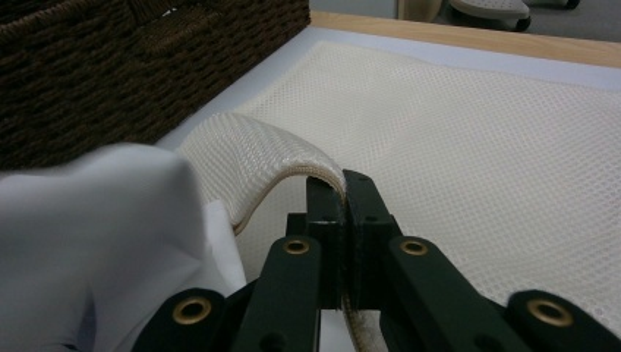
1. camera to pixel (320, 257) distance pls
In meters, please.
The depth is 0.067 m.
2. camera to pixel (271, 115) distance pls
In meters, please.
The depth is 0.289 m.
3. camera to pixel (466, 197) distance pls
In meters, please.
The depth is 0.197 m.
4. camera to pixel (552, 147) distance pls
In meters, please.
The depth is 0.213 m.
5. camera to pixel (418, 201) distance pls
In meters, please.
The depth is 0.200 m.
